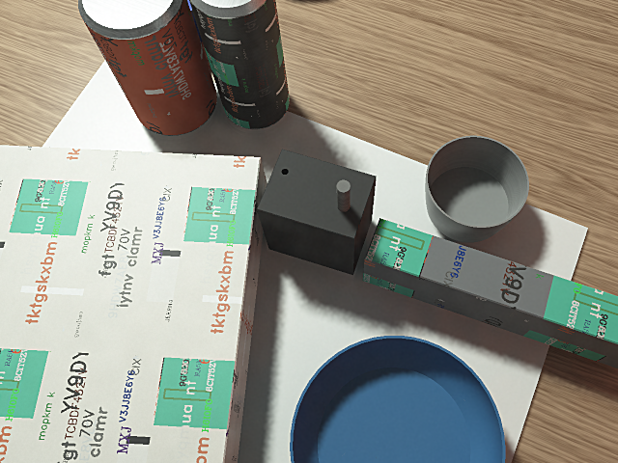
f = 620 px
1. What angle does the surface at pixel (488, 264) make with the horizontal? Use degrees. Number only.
0
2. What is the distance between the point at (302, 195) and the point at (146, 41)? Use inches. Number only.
5
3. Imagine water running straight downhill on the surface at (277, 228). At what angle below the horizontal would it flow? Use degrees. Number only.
90
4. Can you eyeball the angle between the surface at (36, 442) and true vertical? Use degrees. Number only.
90
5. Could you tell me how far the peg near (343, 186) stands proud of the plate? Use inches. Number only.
1
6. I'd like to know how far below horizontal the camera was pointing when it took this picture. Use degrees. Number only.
67
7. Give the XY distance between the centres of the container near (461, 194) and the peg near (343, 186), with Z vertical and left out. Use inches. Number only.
4
